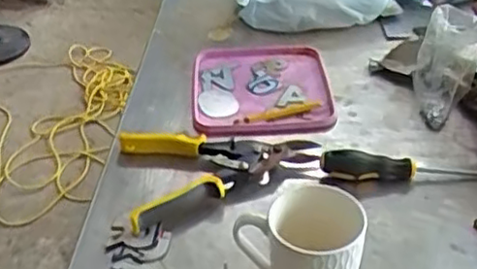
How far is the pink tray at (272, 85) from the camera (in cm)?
91.7
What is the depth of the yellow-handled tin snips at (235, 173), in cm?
76.5
